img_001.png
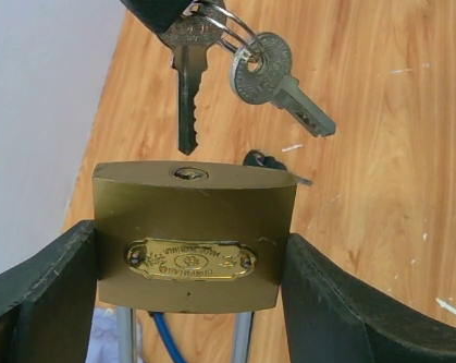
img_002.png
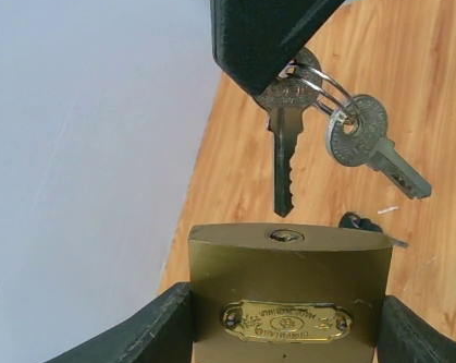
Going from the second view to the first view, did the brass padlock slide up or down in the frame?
Up
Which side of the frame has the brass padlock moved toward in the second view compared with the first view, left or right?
Right
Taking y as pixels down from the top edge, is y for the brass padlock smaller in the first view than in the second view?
Yes
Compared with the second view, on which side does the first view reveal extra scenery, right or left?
Right
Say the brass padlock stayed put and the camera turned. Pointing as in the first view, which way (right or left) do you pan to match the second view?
Left
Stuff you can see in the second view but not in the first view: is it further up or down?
Up
